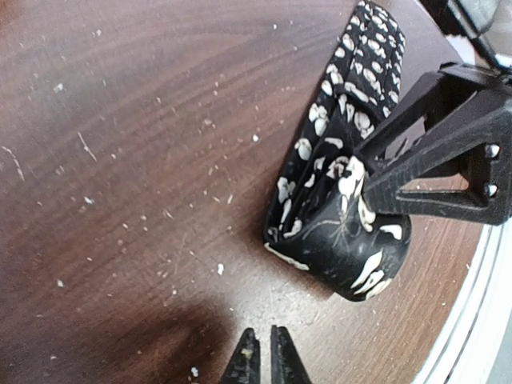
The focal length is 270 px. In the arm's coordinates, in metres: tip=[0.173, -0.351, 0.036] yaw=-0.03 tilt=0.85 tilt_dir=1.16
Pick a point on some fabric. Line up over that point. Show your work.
Fabric: pixel (322, 228)
Where the gripper would land: (245, 328)
Error right in the image ≈ 0.020 m
Error up in the image ≈ 0.043 m
Image right, in the arm's axes = (cos(yaw), sin(yaw)) = (cos(-0.03), sin(-0.03)) = (1.000, -0.030)
Image up, in the arm's axes = (-sin(yaw), cos(yaw)) = (0.030, 1.000)
Move = error right × image right + error up × image up = 0.020 × (1.000, -0.030) + 0.043 × (0.030, 1.000) = (0.021, 0.042) m
Target = tip + move = (0.173, -0.351) + (0.021, 0.042) = (0.194, -0.309) m
Distance to move = √(0.021² + 0.042²) = 0.047 m
Already lined up (within 0.02 m)? 0.047 ≥ 0.02, so no
